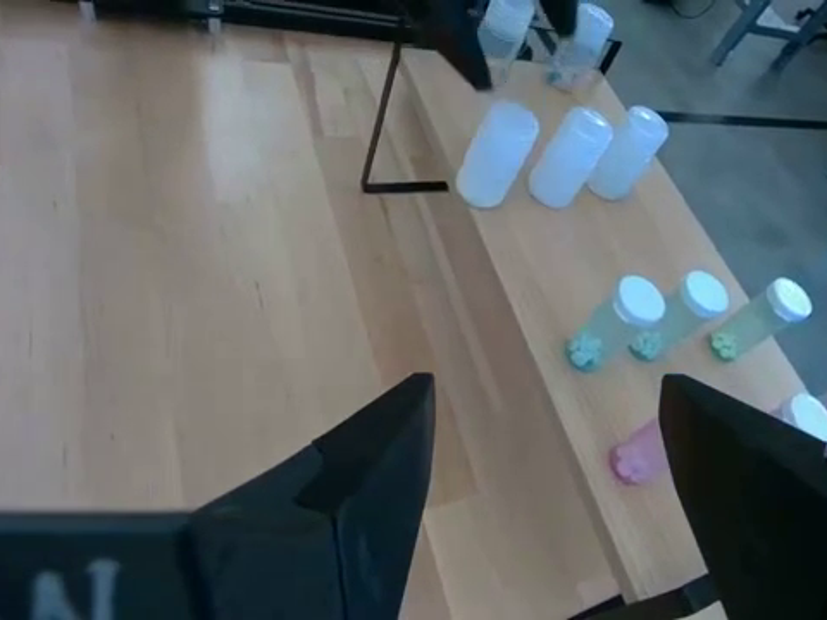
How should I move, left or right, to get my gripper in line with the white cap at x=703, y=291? right
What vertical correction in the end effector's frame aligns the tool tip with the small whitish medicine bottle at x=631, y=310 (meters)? down by 0.042 meters
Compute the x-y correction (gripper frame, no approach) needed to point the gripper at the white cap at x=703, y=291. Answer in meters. right by 0.102 meters, down by 0.042 meters
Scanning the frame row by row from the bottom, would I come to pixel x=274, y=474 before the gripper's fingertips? yes
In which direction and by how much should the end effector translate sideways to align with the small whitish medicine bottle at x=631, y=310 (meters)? right by 0.057 meters
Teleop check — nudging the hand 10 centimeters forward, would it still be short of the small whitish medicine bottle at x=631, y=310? yes
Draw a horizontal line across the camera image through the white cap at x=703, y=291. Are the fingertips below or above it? below
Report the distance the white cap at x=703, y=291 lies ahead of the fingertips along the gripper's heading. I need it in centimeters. 18.5 centimeters
